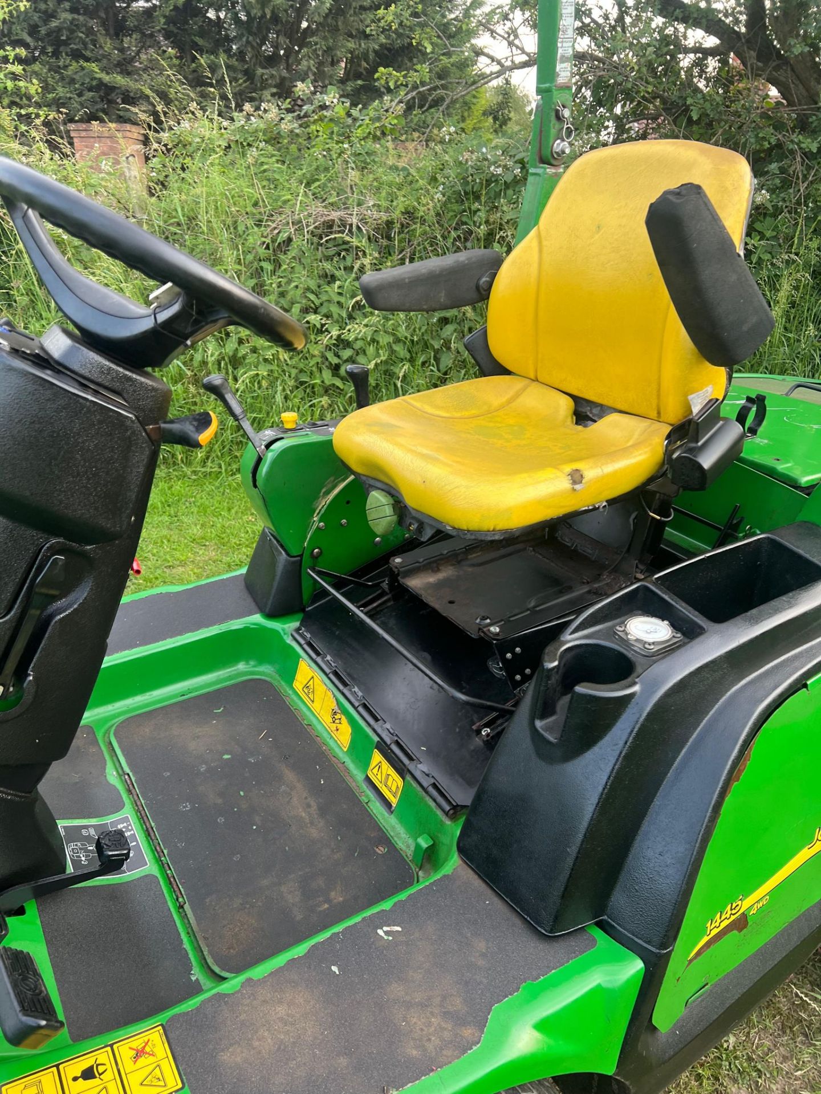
Operator: Please determine how far apart the control lever at (233, 407) and the seat backrest at (612, 282) are. Roughly is fine. Reply in plain English.
Robot: About 0.6 m.
Operator: Camera-to-black floor mat at (256, 821) range? Roughly is fine. Reply in plain English.
Robot: That's 1.5 m.
Operator: What's the camera depth reading for the seat backrest? Roughly is fine. Reply in plain English.
Robot: About 1.5 m.
Operator: Depth estimate for the cup holder at (584, 681), please. Roughly is fine. Reply in plain English.
Robot: About 1.2 m from the camera.
Operator: Given 4 m, is the seat cushion nearer the camera than that?
Robot: yes
Operator: Estimate the real-world distance between the cup holder at (584, 681) and the seat cushion at (498, 452). Roughly is fine. Reply in plain English.
Robot: Estimated: 0.5 m.
Operator: how far away is the control lever at (233, 407) from the camera in this shot
Roughly is fine. Reply in plain English.
Robot: It's 1.6 m away.
Operator: How far is the spot at (650, 653) from the spot at (181, 778)? Roughly is fine. Reply in plain English.
Robot: Estimated: 0.7 m.
